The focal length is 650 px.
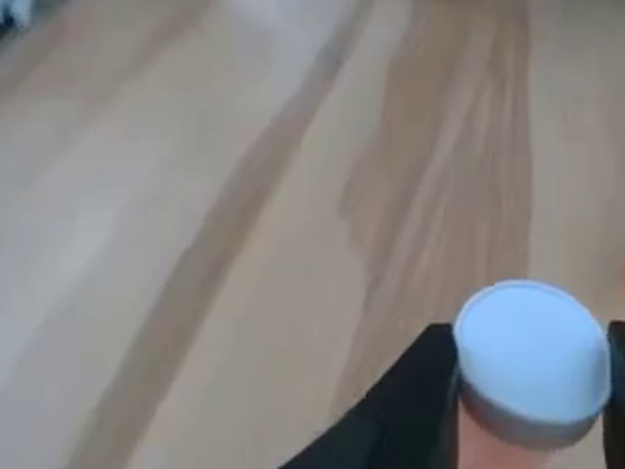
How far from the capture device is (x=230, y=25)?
0.30 meters

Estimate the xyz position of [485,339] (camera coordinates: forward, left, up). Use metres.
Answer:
(0.098, -0.027, -0.016)

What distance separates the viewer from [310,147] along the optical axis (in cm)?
24.2

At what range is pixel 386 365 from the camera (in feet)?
0.58

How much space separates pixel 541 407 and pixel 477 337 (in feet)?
0.05

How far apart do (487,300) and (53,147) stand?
19.6cm

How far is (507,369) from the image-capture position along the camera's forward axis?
93 mm

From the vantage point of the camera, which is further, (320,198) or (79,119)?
(79,119)

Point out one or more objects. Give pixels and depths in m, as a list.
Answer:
- pale orange medicine bottle (521, 395): 0.089 m
- white cap (531, 351): 0.095 m

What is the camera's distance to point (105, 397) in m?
0.18

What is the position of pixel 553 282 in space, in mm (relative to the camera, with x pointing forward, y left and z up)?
(190, -74, -15)

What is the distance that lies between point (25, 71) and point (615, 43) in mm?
252

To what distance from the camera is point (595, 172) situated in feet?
0.73

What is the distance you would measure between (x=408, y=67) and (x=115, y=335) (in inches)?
6.22

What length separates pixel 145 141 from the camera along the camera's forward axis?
25.2cm

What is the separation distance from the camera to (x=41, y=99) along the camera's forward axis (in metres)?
0.27

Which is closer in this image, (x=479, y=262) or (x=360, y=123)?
(x=479, y=262)
